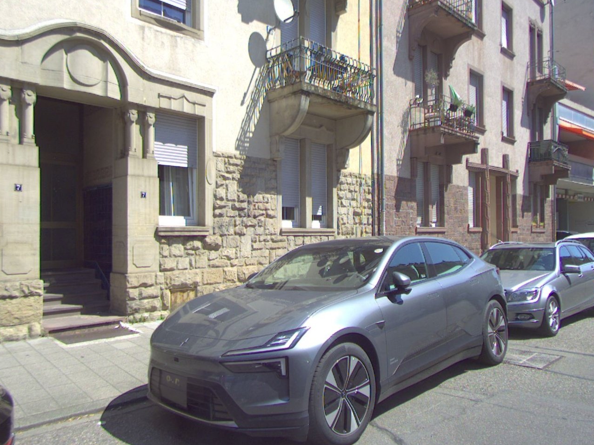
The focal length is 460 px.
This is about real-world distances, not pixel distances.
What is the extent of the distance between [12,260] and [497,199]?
59.7 feet

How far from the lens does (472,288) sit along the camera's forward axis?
523cm

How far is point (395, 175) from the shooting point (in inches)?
534

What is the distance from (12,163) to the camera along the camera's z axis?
20.4ft

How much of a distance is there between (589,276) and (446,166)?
768cm

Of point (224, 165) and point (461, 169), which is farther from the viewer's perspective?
point (461, 169)

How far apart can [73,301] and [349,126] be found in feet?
23.9

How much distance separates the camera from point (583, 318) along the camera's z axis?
8.74 metres

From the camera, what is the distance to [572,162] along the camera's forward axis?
2257 centimetres

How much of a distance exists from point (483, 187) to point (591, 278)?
955 centimetres

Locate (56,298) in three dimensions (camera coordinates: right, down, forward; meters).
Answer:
(-4.07, 1.24, 7.45)

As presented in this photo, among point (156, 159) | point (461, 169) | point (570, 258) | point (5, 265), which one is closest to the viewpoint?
point (5, 265)

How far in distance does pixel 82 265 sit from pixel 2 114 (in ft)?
10.7

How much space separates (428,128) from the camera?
1390 cm

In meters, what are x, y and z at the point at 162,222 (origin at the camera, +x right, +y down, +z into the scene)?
(-2.49, 0.00, 8.31)

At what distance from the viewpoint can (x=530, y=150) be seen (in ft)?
70.9

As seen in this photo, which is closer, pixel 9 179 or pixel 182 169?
pixel 9 179

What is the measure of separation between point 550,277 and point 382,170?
6.00 meters

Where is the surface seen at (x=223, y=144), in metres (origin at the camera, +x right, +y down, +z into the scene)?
(-1.46, -1.49, 9.06)

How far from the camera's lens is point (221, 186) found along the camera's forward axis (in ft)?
29.3

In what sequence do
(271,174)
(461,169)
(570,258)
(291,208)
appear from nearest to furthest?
(570,258) < (271,174) < (291,208) < (461,169)

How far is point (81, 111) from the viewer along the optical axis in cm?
896

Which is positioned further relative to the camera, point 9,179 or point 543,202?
point 543,202
